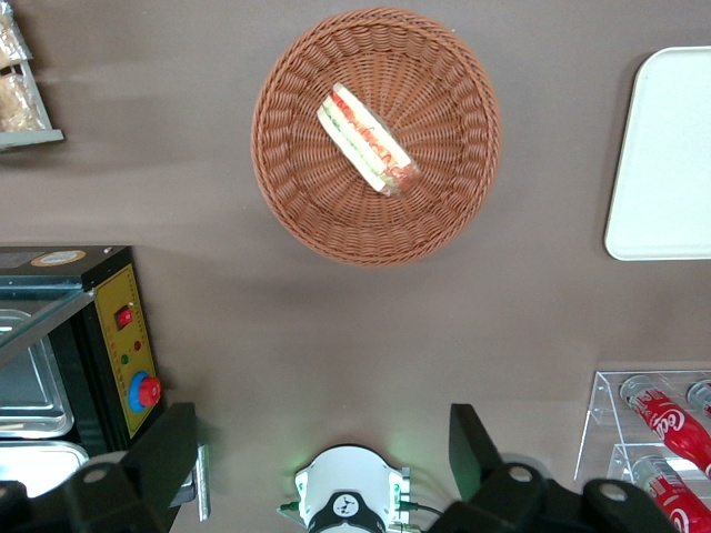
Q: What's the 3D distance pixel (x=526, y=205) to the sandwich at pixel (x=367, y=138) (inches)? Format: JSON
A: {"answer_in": 10.0}
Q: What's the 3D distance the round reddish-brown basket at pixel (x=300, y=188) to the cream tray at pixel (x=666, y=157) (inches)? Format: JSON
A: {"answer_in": 18.8}
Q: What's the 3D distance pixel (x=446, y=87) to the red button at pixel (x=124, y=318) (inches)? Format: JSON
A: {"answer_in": 20.3}
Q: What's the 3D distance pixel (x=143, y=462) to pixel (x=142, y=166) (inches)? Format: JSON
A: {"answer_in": 21.7}
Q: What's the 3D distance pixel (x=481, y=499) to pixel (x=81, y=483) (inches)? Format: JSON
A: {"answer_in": 3.6}
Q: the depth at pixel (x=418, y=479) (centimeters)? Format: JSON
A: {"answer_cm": 76.2}
